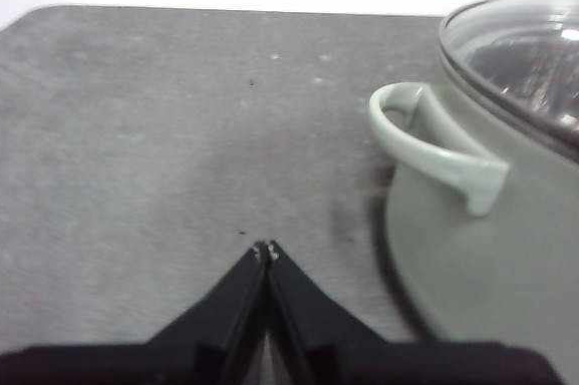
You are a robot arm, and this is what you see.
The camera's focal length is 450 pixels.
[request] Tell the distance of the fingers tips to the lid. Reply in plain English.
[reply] The separation between the fingertips and the lid measures 245 mm.
